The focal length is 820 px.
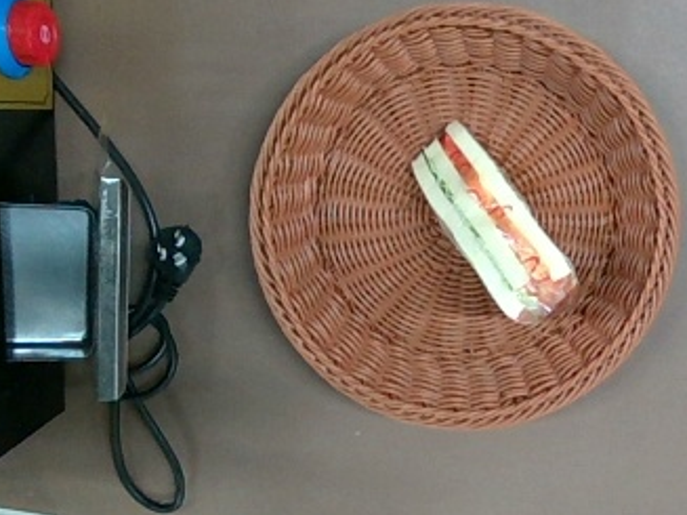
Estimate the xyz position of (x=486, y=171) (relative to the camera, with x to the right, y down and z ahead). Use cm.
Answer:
(9.4, -5.6, 52.7)

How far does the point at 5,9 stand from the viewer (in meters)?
0.54

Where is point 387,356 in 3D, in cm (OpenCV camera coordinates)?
(3.4, 7.3, 60.2)

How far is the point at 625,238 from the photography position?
560 millimetres

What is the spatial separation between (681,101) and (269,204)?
0.30m

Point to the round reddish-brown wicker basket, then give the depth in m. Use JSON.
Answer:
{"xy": [349, 127], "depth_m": 0.588}

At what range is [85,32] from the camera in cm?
61.9

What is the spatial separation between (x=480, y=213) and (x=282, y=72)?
0.19 meters

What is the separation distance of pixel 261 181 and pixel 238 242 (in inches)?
3.10

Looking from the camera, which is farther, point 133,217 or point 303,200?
point 133,217

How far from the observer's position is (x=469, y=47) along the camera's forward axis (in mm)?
549

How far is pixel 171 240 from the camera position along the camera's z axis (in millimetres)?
609

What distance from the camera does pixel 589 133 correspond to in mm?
562

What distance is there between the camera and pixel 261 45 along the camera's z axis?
602 millimetres

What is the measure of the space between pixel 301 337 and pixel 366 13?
23.4cm

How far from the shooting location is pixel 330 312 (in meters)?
0.60

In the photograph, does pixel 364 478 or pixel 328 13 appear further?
pixel 364 478

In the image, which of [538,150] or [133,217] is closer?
[538,150]
